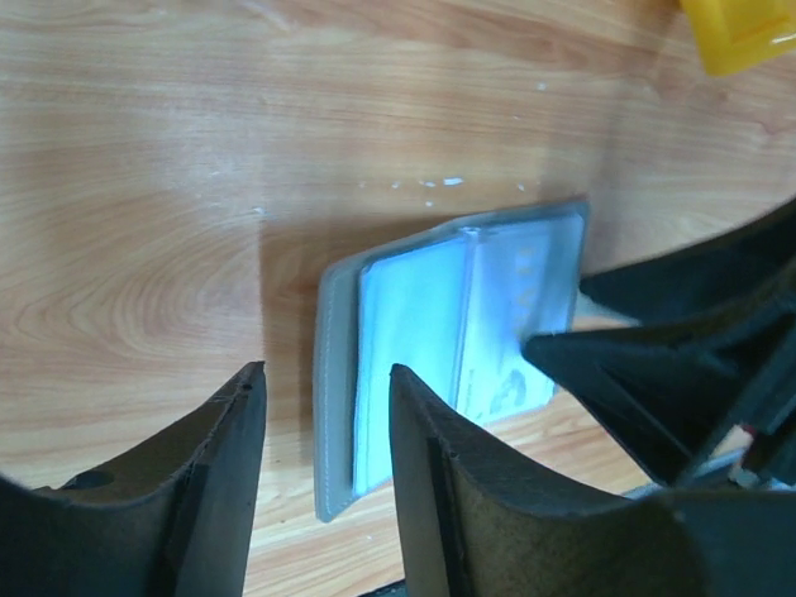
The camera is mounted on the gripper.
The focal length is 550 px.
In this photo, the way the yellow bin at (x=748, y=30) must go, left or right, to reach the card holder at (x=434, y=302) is left.
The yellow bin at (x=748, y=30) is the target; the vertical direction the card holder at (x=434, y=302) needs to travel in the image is up.
